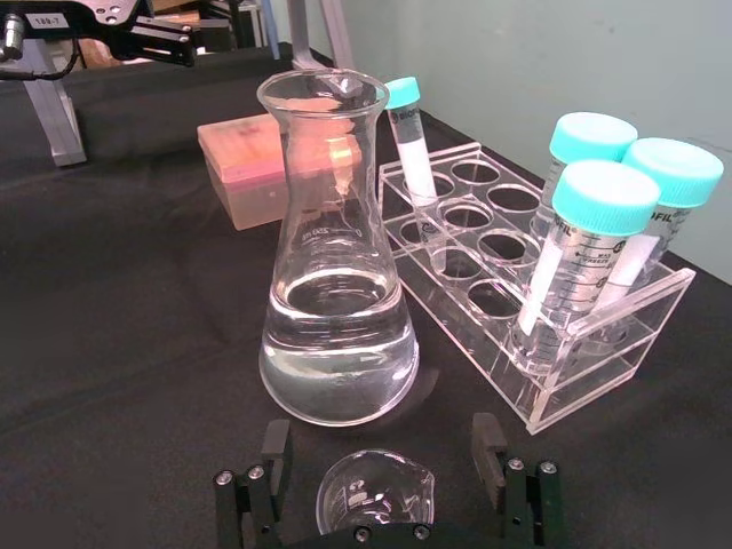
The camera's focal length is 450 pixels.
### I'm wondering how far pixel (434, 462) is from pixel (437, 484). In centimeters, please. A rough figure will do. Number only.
1

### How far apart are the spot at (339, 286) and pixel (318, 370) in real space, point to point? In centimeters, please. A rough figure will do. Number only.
4

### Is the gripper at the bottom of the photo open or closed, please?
It is open.

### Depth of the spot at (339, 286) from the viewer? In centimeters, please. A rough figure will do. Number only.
18

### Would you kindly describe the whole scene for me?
A dark-covered table holds a glass flask with clear liquid, a small glass beaker and a clear rack with several capped tubes. A pinkish box sits behind the flask, and part of a black robotic arm shows at the upper left. Two dark gripper fingers are visible at the bottom, on either side of the beaker.

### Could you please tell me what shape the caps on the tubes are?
The caps are round, like short cylinders.

